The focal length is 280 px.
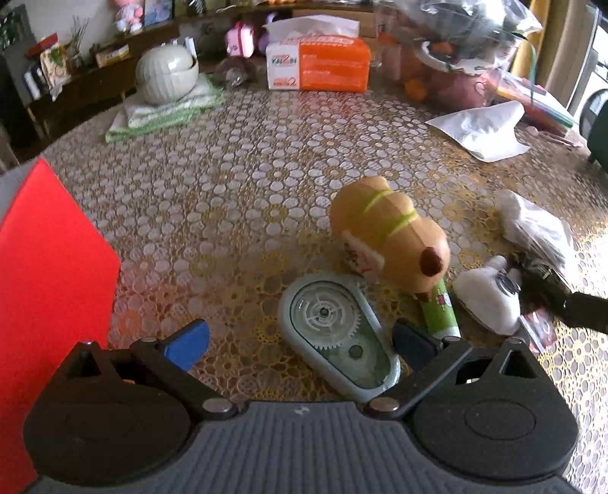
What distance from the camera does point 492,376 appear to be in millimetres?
60

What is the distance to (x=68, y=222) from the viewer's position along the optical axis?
128 mm

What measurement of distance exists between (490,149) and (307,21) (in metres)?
0.275

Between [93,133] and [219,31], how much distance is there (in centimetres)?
152.7

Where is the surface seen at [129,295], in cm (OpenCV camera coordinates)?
(-12.3, 3.0, 17.7)

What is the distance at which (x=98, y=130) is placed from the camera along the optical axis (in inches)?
12.69

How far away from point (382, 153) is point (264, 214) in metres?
0.133

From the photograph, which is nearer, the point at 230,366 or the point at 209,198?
the point at 230,366

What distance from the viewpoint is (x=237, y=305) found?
0.173m

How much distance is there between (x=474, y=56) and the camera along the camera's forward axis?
245mm

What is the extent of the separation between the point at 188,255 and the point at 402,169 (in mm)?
199

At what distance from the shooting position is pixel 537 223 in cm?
17.8

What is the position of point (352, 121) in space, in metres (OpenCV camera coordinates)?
(0.057, -0.147, 0.290)

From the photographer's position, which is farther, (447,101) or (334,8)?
(334,8)

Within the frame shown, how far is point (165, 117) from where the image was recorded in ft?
0.991

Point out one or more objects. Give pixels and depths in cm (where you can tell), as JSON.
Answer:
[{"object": "green tube", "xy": [441, 315], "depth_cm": 14.7}, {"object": "grey-green correction tape dispenser", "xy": [336, 334], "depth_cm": 14.7}, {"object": "red box", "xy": [49, 273]}, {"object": "white plush keychain", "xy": [486, 300], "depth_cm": 14.4}, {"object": "tan capybara toy", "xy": [391, 235], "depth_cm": 13.0}, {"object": "lace-patterned tabletop", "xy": [236, 197]}]

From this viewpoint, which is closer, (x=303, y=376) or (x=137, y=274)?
(x=303, y=376)

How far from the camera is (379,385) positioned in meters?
0.130
